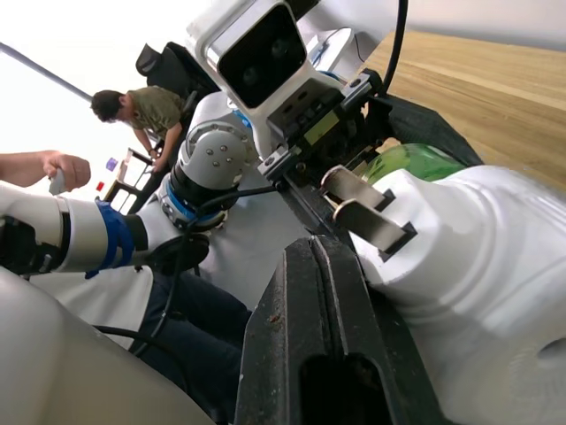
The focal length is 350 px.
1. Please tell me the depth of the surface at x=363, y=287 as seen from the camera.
7 cm
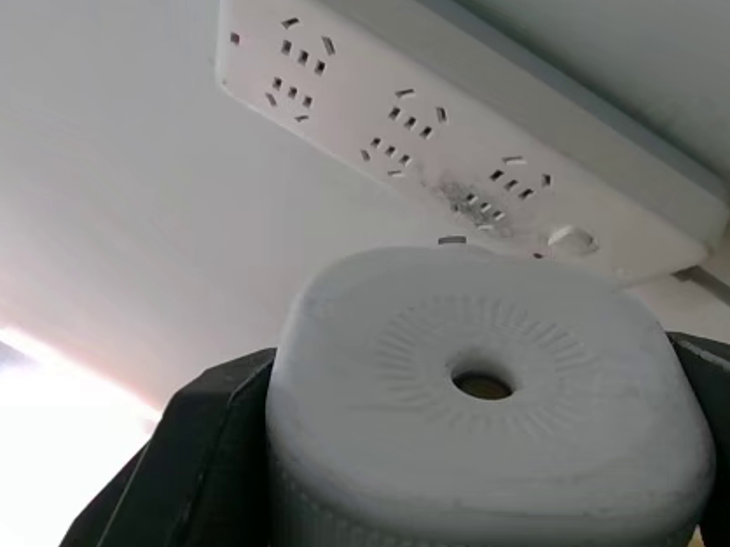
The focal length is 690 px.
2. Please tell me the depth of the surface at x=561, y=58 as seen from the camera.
22 cm
